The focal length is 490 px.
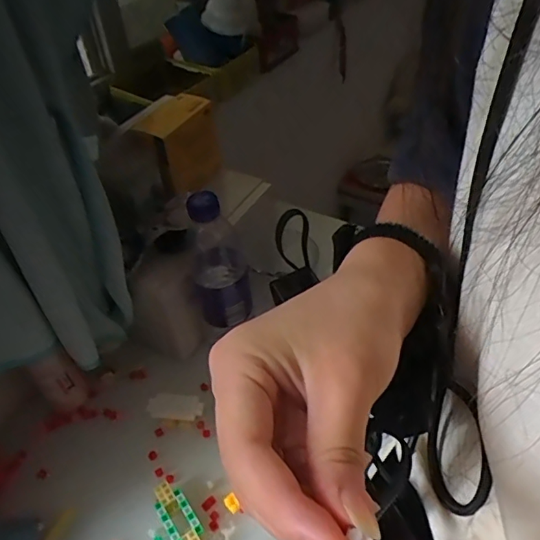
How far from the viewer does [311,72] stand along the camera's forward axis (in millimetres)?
989

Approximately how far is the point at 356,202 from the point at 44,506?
1.065 m

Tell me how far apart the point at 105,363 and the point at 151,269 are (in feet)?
0.442

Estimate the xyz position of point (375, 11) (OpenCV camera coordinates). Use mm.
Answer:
(235, -575, 1092)

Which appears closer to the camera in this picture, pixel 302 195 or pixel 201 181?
pixel 201 181

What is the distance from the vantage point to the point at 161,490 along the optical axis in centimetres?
48.0

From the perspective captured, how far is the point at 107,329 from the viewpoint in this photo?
0.571 m

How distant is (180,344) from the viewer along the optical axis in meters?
0.602

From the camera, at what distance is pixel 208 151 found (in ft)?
2.152

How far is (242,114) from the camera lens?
2.719 ft

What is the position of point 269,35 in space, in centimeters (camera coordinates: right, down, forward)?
(-0.1, -39.1, 82.0)

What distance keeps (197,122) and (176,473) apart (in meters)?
0.409

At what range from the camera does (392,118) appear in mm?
1378

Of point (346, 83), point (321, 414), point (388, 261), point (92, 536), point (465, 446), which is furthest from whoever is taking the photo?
point (346, 83)

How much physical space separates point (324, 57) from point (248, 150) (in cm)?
26.5

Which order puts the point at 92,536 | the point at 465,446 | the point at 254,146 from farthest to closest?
the point at 254,146
the point at 92,536
the point at 465,446

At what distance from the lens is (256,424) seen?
0.546 ft

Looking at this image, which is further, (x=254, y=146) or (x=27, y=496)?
(x=254, y=146)

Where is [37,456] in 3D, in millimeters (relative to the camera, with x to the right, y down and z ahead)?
(-246, 198, 520)

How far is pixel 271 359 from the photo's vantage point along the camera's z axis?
0.184m

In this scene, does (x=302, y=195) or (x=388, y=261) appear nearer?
(x=388, y=261)

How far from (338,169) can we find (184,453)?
0.957 m

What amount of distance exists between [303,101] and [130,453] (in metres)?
0.771
